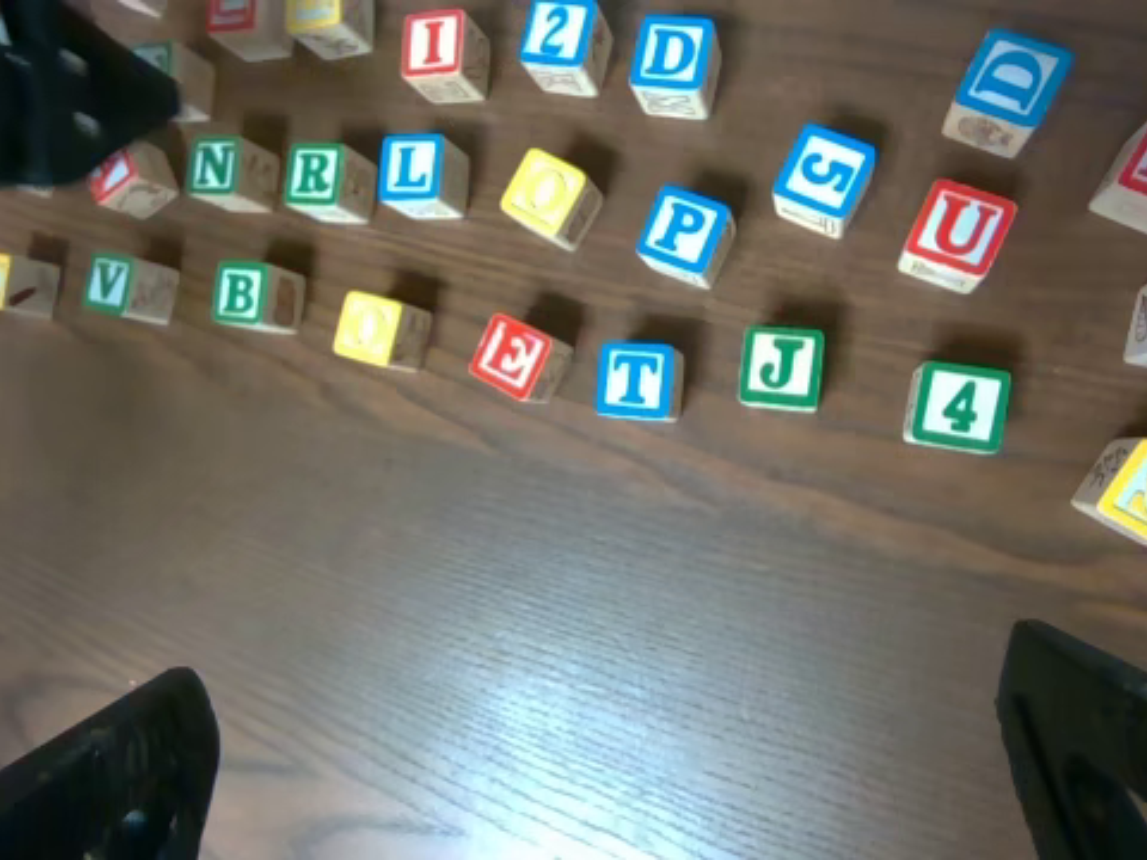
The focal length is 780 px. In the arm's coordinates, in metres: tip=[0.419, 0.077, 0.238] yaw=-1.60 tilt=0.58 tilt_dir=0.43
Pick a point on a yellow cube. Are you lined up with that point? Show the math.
Yellow cube: at (383, 326)
Going straight down, the gripper lands at: (742, 555)
Gap right in the picture ≈ -0.155 m
Gap up in the picture ≈ 0.100 m
Picture right, in the arm's axes = (cos(yaw), sin(yaw)) = (cos(-1.60), sin(-1.60)) = (-0.029, -1.000)
Picture up, in the arm's axes = (-sin(yaw), cos(yaw)) = (1.000, -0.029)
Move = gap right × picture right + gap up × picture up = -0.155 × (-0.029, -1.000) + 0.100 × (1.000, -0.029) = (0.104, 0.152) m
New position = tip + move = (0.419, 0.077) + (0.104, 0.152) = (0.523, 0.229) m
Distance to move = √(0.104² + 0.152²) = 0.184 m
Lined up (within 0.02 m)? 0.184 ≥ 0.02, so no
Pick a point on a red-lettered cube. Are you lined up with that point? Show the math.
Red-lettered cube: at (957, 237)
Going straight down, the gripper lands at: (742, 555)
Gap right in the picture ≈ 0.081 m
Gap up in the picture ≈ 0.119 m
Picture right, in the arm's axes = (cos(yaw), sin(yaw)) = (cos(-1.60), sin(-1.60)) = (-0.029, -1.000)
Picture up, in the arm's axes = (-sin(yaw), cos(yaw)) = (1.000, -0.029)
Move = gap right × picture right + gap up × picture up = 0.081 × (-0.029, -1.000) + 0.119 × (1.000, -0.029) = (0.117, -0.084) m
New position = tip + move = (0.419, 0.077) + (0.117, -0.084) = (0.536, -0.007) m
Distance to move = √(0.117² + (-0.084)²) = 0.144 m
Lined up (within 0.02 m)? 0.144 ≥ 0.02, so no
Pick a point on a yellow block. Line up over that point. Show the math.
Yellow block: at (548, 182)
Going straight down, the gripper lands at: (742, 555)
Gap right in the picture ≈ -0.077 m
Gap up in the picture ≈ 0.157 m
Picture right, in the arm's axes = (cos(yaw), sin(yaw)) = (cos(-1.60), sin(-1.60)) = (-0.029, -1.000)
Picture up, in the arm's axes = (-sin(yaw), cos(yaw)) = (1.000, -0.029)
Move = gap right × picture right + gap up × picture up = -0.077 × (-0.029, -1.000) + 0.157 × (1.000, -0.029) = (0.159, 0.072) m
New position = tip + move = (0.419, 0.077) + (0.159, 0.072) = (0.578, 0.149) m
Distance to move = √(0.159² + 0.072²) = 0.175 m
Lined up to begin with (within 0.02 m)? 0.175 ≥ 0.02, so no
